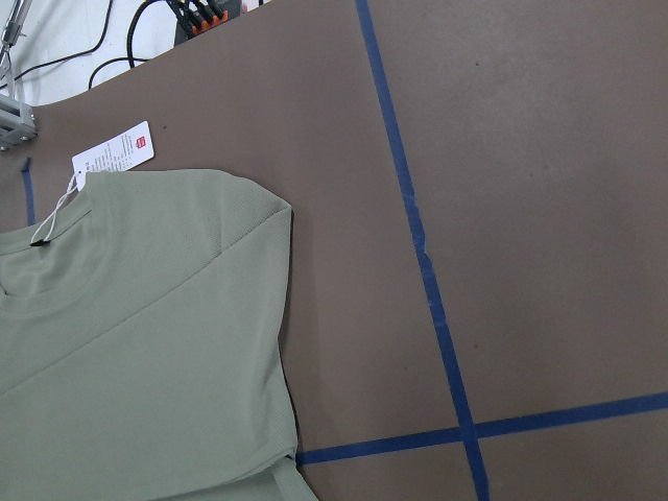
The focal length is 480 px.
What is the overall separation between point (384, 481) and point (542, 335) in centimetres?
15.7

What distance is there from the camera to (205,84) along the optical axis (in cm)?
46.4

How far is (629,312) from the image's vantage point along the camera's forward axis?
1.044ft

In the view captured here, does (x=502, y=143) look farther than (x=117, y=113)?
No

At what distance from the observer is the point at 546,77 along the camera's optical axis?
0.356 m

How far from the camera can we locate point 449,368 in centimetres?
35.2

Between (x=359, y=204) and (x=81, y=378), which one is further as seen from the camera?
(x=81, y=378)

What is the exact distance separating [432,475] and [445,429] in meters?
0.034

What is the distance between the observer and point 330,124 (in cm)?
41.2

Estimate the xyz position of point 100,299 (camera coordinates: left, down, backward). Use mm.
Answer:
(229, 49, -471)

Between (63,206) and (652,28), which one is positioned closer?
(652,28)

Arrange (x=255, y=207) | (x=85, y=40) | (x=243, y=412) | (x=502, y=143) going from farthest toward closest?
(x=85, y=40) → (x=255, y=207) → (x=243, y=412) → (x=502, y=143)

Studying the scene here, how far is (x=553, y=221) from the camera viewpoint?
0.342m

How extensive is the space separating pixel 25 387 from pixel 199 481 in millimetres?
229

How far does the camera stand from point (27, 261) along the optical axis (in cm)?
51.3

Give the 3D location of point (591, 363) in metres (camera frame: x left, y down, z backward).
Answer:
(-0.171, 0.077, -0.322)

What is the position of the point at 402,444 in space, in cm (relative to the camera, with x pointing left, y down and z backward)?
(-4.9, 14.4, -35.6)

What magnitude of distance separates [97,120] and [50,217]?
0.114 m

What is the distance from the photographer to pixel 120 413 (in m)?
0.443

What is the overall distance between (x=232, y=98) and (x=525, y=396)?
35.2 centimetres

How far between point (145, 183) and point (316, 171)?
0.585ft

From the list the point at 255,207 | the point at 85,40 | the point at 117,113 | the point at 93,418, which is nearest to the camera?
the point at 255,207

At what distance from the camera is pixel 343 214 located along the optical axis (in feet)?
1.302
